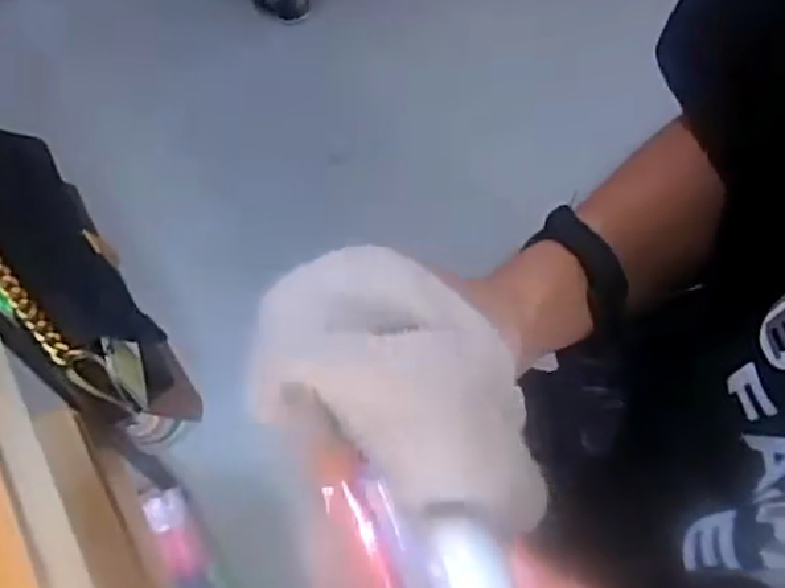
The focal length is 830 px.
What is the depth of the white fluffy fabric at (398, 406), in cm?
28.3
